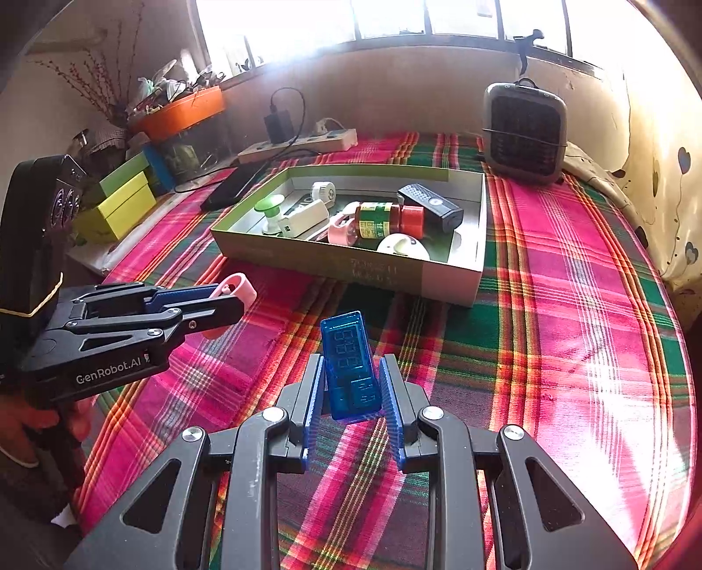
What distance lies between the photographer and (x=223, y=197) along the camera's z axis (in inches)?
14.39

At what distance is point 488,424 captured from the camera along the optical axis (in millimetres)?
119

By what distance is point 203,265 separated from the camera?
264 mm

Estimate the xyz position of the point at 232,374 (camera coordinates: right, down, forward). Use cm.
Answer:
(-8.1, 5.6, 16.8)

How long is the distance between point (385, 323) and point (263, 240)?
0.12 metres

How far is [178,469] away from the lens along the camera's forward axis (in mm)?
52

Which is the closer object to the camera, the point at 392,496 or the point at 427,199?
the point at 392,496

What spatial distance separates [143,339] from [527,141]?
0.41 metres

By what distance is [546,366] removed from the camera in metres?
0.13

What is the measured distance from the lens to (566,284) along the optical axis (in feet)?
0.55

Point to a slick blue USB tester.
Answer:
[350,366]

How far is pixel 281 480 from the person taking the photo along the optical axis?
0.384ft

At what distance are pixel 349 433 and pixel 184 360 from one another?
14.3cm

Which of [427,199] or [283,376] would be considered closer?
[283,376]

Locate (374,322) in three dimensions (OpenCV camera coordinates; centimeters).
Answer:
(1.7, 1.9, 17.8)

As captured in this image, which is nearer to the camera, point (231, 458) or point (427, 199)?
point (231, 458)

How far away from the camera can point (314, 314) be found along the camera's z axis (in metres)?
0.19

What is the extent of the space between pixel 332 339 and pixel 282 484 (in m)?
0.09
